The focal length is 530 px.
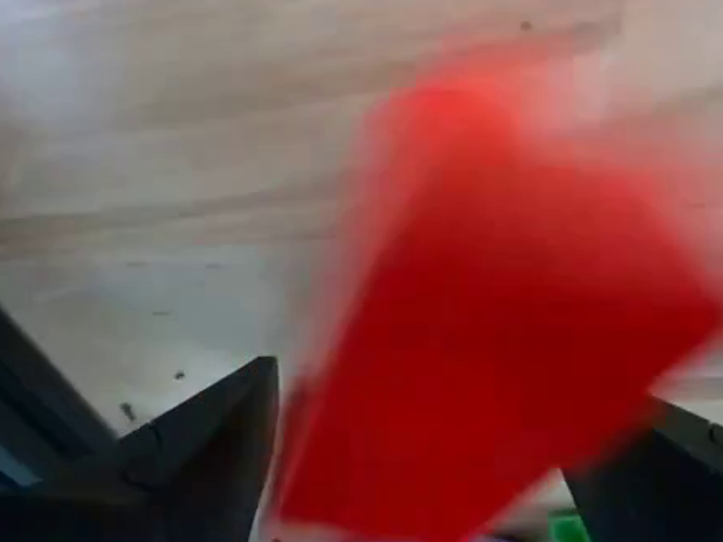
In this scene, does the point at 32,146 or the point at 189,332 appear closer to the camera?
the point at 32,146

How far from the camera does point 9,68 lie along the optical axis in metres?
0.073

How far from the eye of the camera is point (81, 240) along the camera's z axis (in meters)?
0.094

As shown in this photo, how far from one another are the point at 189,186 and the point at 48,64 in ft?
0.079

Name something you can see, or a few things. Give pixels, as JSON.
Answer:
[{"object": "red block", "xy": [495, 311]}]

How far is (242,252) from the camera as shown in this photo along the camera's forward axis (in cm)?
9.2

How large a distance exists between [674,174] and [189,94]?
68 mm

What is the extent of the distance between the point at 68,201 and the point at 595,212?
0.083m

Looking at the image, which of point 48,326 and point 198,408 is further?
point 48,326

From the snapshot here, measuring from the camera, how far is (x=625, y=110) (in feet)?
0.225

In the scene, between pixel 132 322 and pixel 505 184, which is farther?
pixel 132 322

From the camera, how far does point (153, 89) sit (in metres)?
0.073

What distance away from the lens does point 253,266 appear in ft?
0.308

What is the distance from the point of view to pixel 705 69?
6.4 centimetres

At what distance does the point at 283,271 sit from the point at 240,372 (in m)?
0.020

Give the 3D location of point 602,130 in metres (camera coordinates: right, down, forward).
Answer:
(0.032, -0.019, 0.071)

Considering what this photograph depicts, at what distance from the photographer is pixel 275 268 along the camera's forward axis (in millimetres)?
94

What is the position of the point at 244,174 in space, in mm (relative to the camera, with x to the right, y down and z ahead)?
(-18, -15, 81)
